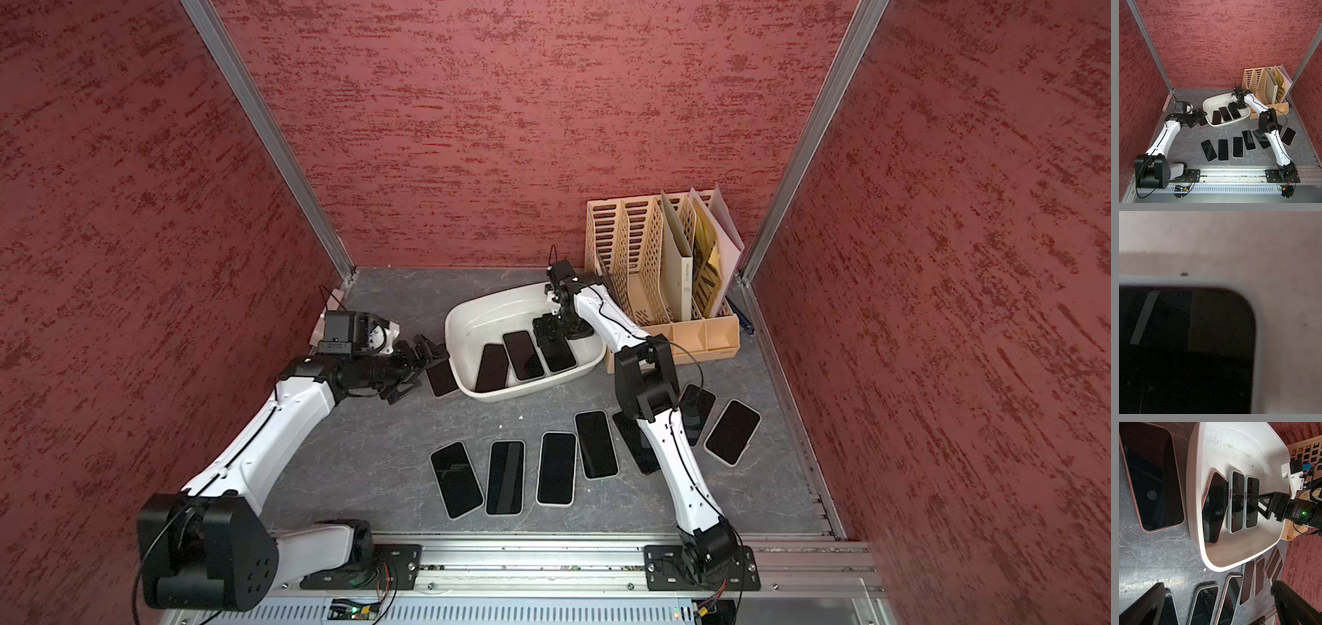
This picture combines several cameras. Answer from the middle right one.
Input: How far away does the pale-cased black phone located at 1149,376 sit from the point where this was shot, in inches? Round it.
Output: 4 inches
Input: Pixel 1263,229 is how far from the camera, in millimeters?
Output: 89 millimeters
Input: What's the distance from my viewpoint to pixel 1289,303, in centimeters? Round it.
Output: 9 centimeters
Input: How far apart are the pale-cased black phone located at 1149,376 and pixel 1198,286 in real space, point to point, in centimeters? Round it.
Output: 3 centimeters
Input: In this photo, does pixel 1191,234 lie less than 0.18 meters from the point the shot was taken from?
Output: Yes
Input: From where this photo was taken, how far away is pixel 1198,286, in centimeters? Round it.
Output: 9 centimeters
